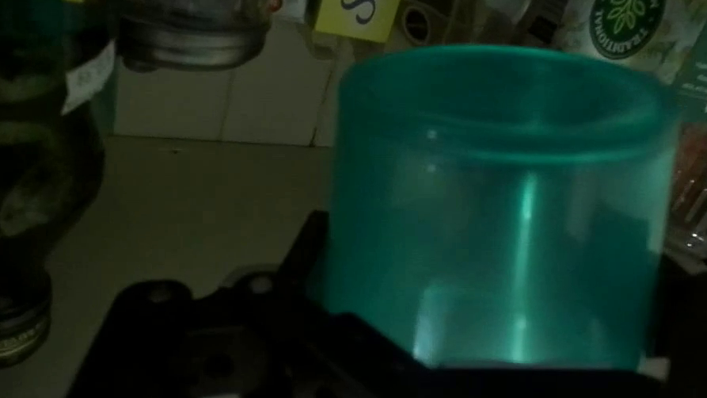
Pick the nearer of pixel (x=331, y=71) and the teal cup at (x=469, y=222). The teal cup at (x=469, y=222).
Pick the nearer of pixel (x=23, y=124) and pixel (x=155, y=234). Pixel (x=23, y=124).
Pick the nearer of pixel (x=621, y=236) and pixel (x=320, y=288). Pixel (x=621, y=236).
